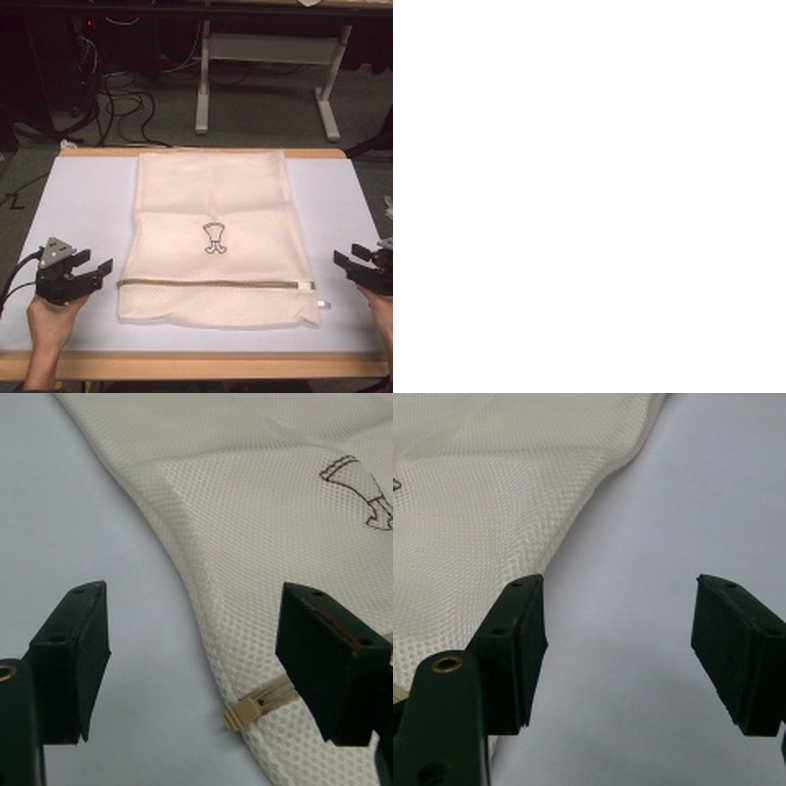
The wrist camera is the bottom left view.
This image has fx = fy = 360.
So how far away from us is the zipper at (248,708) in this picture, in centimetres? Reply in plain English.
The zipper at (248,708) sits 16.2 centimetres from the camera.
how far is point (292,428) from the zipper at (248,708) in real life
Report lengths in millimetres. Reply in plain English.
The estimated distance from point (292,428) to the zipper at (248,708) is 300 millimetres.
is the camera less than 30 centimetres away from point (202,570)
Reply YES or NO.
YES
